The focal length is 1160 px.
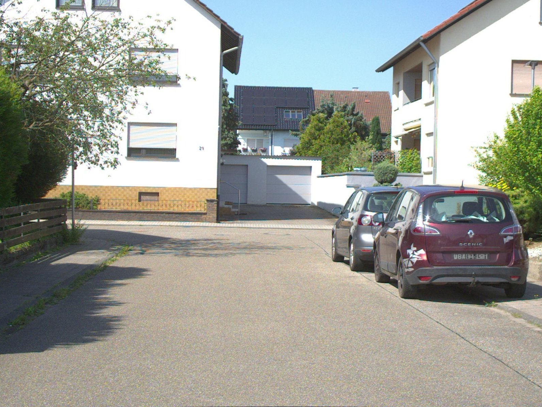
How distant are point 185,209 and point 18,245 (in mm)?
21120

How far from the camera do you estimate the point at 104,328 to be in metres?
12.3

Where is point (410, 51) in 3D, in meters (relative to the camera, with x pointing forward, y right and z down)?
(49.27, 5.91, -6.43)

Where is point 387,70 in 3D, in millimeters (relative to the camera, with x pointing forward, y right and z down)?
(56996, 5729, -6492)

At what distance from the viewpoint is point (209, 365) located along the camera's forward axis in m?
9.82

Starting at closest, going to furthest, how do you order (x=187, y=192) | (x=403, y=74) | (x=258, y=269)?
(x=258, y=269)
(x=187, y=192)
(x=403, y=74)

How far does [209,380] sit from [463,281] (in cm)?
746

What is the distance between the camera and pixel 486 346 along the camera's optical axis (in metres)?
11.8

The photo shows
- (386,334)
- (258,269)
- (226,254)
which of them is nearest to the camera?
(386,334)

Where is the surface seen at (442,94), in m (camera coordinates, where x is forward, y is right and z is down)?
(47.40, 6.99, -4.41)

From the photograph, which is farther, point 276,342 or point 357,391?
point 276,342

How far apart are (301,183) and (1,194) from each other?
45.6 meters

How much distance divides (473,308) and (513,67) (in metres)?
30.5

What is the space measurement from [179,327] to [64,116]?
540 inches

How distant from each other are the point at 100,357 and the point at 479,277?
7129 millimetres

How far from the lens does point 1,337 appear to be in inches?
451

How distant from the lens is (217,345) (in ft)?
36.3

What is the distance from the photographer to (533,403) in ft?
28.1

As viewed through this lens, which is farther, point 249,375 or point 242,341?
point 242,341

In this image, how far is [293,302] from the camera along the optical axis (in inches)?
595

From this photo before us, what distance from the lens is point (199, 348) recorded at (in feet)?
35.7

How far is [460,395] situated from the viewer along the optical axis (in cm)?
874

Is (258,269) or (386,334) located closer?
(386,334)
